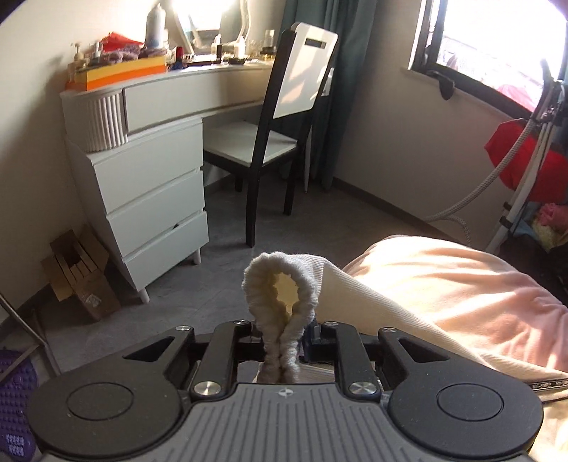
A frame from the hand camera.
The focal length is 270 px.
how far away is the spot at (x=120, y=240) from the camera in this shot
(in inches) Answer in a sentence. The spot at (x=120, y=240) lies at roughly 26.7 in from the camera.
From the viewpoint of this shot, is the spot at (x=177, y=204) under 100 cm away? Yes
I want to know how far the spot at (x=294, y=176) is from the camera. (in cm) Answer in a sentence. The camera sees the spot at (x=294, y=176) at a depth of 128.8 cm.
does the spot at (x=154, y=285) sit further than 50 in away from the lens No
